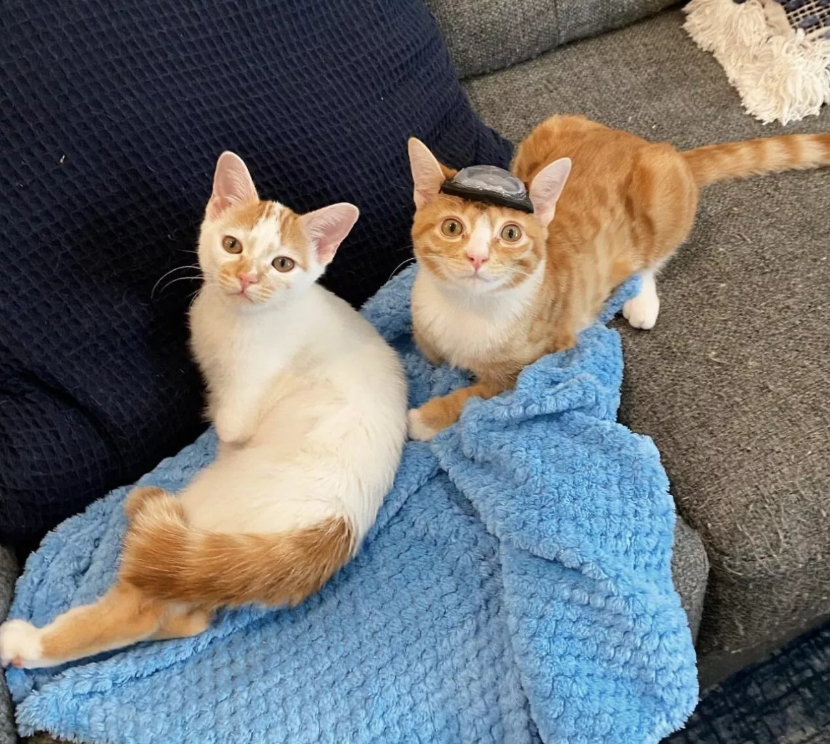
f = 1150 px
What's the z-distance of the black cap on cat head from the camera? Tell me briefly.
It's about 30.6 in away.

